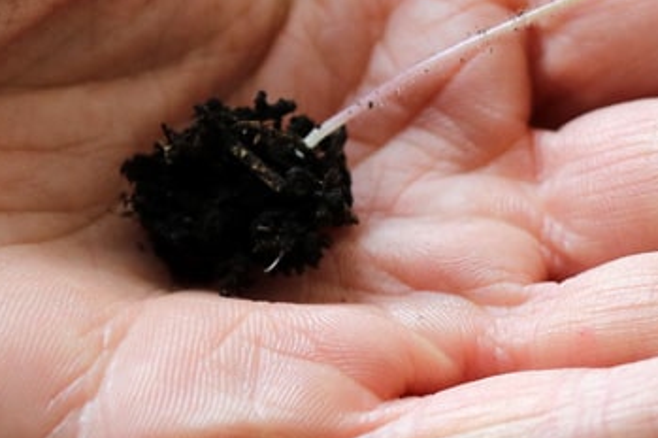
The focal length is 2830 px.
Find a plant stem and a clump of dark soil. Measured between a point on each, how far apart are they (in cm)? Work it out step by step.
Plant stem: at (474, 48), depth ≈ 27.4 cm
Clump of dark soil: at (240, 193), depth ≈ 26.0 cm
Difference in the image plane ≈ 2.6 cm
Depth difference = 27.4 - 26.0 = 1.4 cm
Straight-line distance = √(difference in the image plane² + depth difference²) = √(2.6² + 1.4²) = 3.0 cm
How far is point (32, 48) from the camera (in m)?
0.27
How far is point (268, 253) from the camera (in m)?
0.26
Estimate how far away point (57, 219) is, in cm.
26.3
